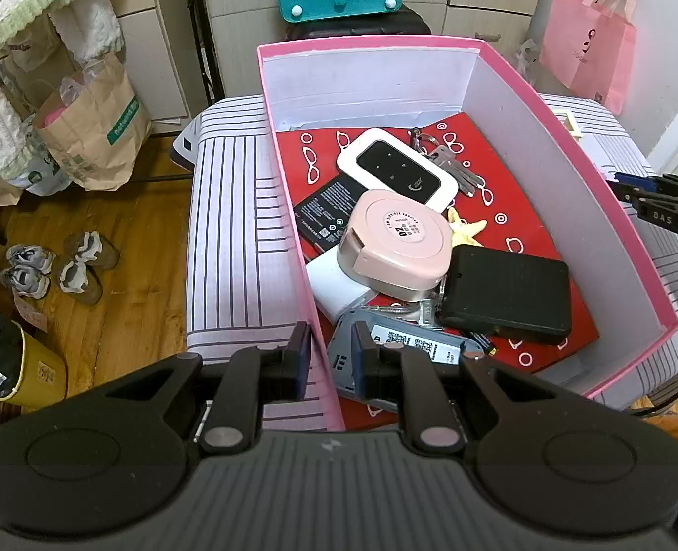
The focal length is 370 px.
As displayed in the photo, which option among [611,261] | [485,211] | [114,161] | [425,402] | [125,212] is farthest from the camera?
[125,212]

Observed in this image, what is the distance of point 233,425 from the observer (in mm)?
65

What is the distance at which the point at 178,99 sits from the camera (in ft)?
3.634

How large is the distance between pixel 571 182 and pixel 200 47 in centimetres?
116.0

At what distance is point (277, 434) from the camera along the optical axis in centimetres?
6.4

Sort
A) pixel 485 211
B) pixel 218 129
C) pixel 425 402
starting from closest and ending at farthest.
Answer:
pixel 425 402 < pixel 485 211 < pixel 218 129

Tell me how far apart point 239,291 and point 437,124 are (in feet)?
0.797

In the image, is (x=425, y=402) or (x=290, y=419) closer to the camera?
(x=425, y=402)

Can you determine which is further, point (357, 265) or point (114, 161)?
point (114, 161)

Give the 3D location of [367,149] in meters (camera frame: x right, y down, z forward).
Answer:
(0.025, -0.108, 0.304)

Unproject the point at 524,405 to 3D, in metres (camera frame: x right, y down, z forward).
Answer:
(0.038, 0.027, 0.066)

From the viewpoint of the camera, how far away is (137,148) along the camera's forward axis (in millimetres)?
954

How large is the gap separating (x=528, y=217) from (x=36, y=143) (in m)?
1.150

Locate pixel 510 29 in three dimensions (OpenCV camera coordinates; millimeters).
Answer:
(606, -831, 965)

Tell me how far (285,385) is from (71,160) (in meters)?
1.058

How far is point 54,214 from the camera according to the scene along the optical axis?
1.089m

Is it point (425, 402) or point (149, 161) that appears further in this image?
point (149, 161)

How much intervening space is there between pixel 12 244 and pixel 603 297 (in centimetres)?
166.3

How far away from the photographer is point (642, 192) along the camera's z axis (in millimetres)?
266

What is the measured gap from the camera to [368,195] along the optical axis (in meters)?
0.251

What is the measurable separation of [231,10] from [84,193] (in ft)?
2.859

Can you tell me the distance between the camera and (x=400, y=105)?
0.321 m

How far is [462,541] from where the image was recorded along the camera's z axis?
0.130 feet
